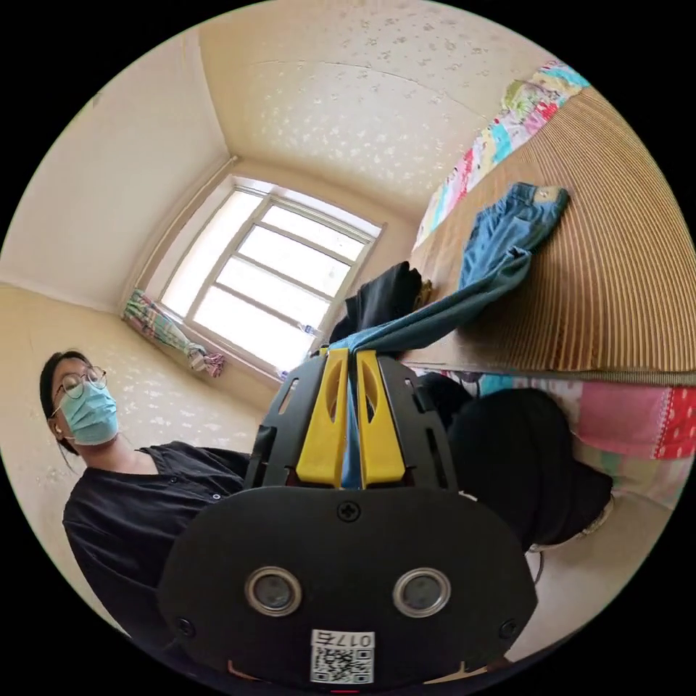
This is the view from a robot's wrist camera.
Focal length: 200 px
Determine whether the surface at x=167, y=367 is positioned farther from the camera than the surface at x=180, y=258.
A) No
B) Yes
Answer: A
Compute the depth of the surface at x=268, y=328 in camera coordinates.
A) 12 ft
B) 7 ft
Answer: B
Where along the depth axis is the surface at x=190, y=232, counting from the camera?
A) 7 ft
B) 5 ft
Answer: A
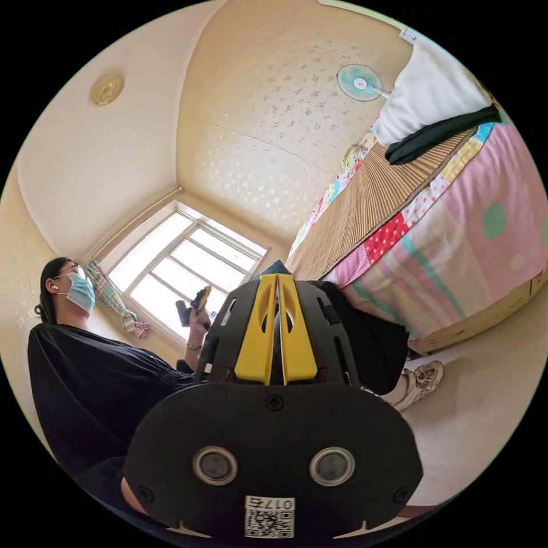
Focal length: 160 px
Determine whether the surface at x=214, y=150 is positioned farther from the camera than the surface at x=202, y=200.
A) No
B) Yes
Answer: A
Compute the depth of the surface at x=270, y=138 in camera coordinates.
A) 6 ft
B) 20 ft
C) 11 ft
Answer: A
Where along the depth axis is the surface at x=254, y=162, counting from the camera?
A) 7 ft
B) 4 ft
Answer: A
